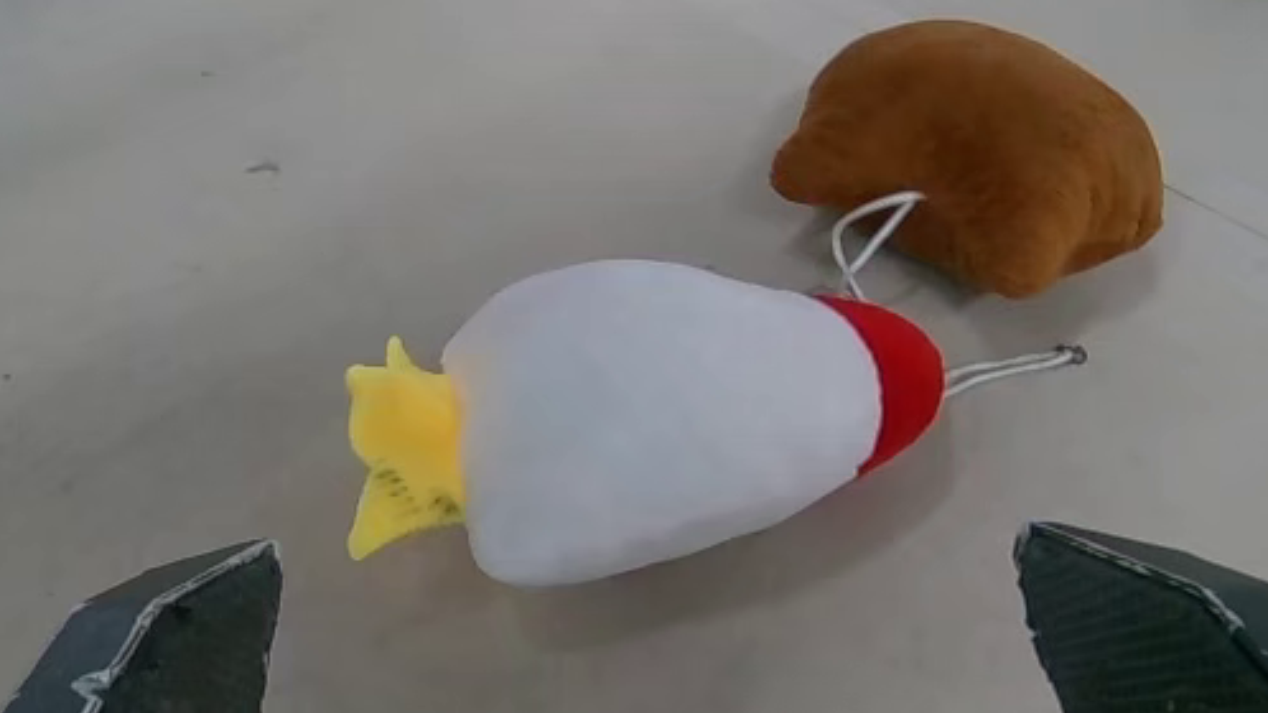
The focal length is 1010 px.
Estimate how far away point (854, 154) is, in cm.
24.3
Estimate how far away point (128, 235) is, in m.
0.25
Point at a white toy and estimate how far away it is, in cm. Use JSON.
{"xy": [653, 418], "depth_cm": 16.3}
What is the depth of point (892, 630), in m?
0.18
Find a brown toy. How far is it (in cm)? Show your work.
Position in the image: (984, 151)
Edges: (821, 74), (1149, 238)
Apparent size = √((1149 - 821)² + (238 - 74)²) = 367 px
Actual size ≈ 8.9 cm
Distance from the camera = focal length × actual size / apparent size = 1010 × 8.9 / 367 = 24.5 cm
